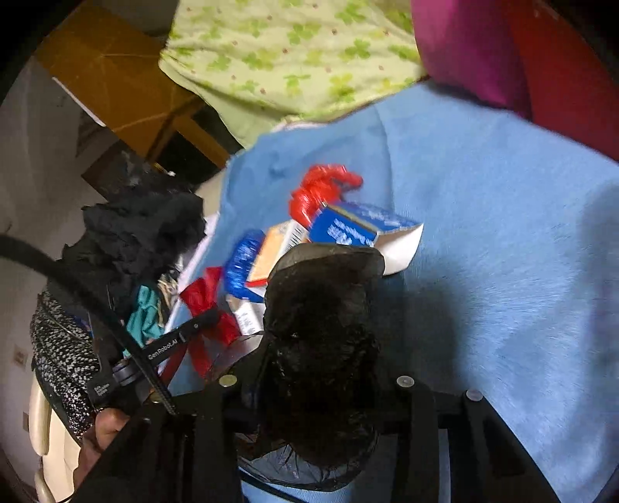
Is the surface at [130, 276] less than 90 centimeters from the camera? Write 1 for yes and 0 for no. 1
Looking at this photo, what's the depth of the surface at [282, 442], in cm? roughly 8.3 centimeters
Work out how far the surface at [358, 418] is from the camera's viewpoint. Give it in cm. roughly 8.5 centimeters
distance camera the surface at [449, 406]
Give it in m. roughly 0.066 meters
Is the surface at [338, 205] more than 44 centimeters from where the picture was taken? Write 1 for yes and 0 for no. 0
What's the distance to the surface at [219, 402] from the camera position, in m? roughly 0.065 meters
